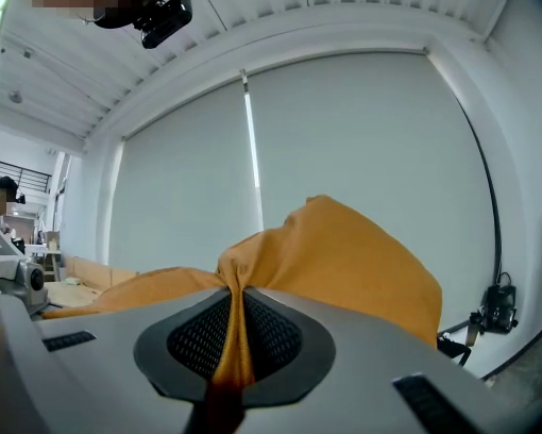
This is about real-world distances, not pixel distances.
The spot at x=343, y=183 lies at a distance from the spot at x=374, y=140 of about thirty-three centimetres.
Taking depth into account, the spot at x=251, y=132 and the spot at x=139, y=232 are one hundred twenty-four centimetres apart.
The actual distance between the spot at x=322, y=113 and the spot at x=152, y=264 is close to one hundred sixty-five centimetres.
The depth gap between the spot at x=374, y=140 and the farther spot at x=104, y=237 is thirty-three centimetres.
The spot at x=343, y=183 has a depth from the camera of eighty-four centimetres.
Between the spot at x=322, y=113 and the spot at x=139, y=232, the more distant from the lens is the spot at x=139, y=232.
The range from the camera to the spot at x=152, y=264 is one hundred six centimetres.
